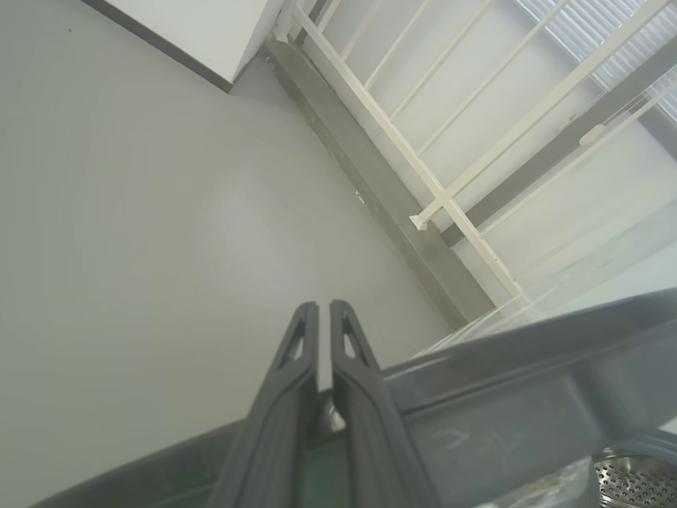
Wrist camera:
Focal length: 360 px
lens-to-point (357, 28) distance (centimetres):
129.4
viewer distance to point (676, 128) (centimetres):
105.7
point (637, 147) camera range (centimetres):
111.2
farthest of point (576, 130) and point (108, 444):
point (576, 130)
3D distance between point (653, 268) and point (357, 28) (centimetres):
125.5
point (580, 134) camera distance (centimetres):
114.6
